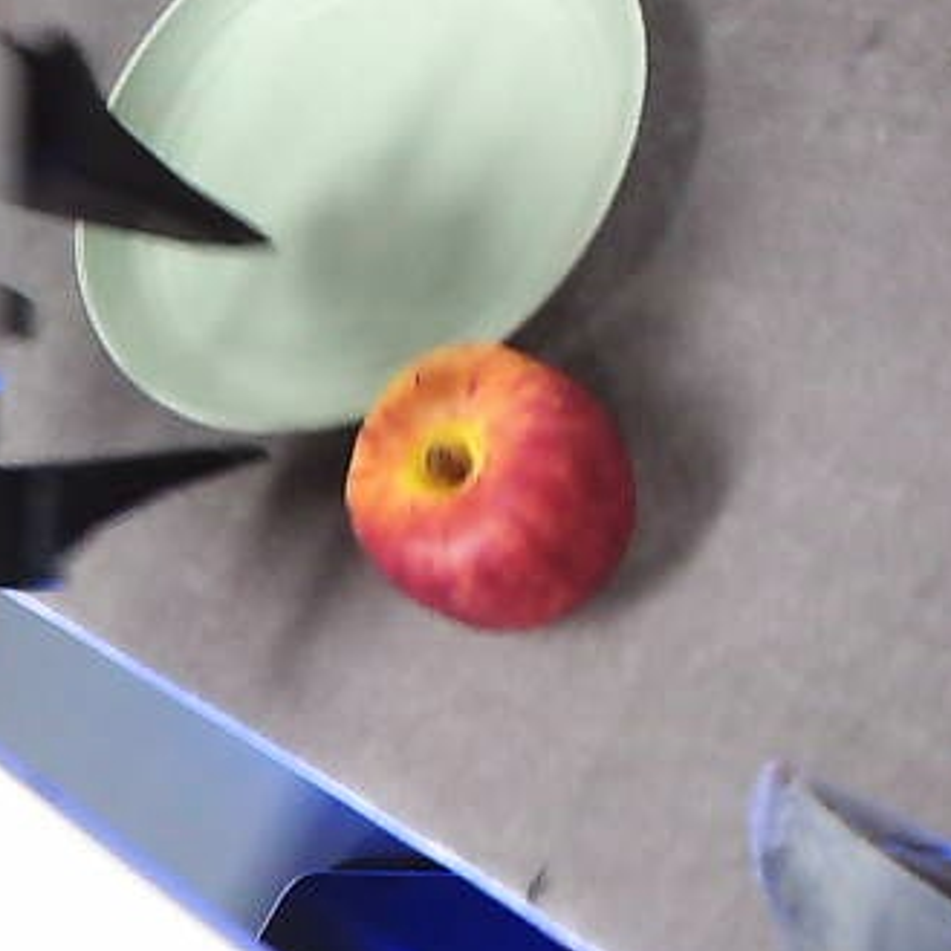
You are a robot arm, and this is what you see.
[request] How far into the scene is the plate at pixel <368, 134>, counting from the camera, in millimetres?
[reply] roughly 442 mm
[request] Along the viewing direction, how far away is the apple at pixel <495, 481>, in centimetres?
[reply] roughly 31.0 cm
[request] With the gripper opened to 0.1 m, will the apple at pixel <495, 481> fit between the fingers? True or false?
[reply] true
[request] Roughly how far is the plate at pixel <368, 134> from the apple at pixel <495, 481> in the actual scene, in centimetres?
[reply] roughly 18.3 cm
